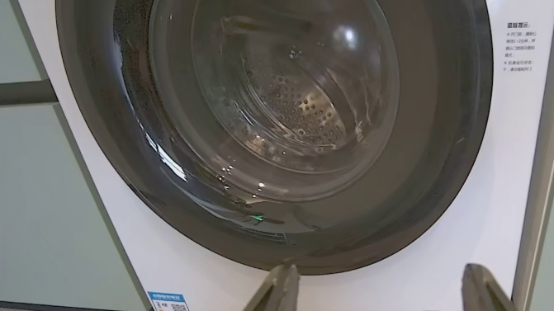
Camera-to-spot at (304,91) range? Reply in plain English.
The spot at (304,91) sits about 0.511m away.
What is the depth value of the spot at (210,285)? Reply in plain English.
Close to 0.673m.
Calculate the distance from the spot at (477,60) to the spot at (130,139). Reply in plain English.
I'd say 0.428m.
